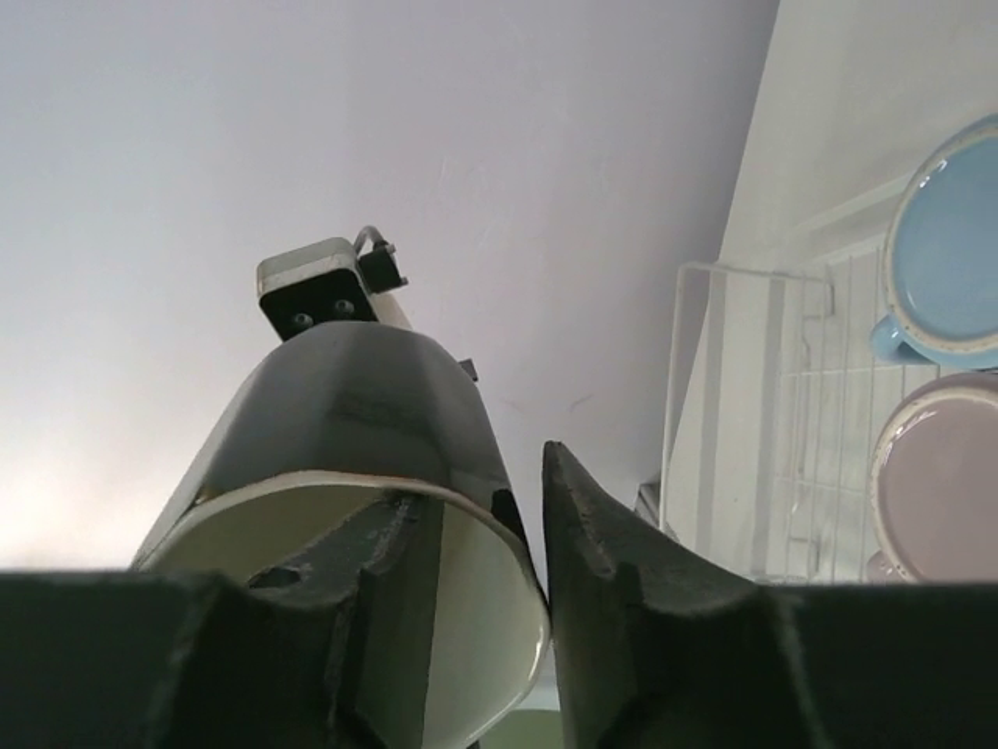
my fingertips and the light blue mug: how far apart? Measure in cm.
roughly 23.2 cm
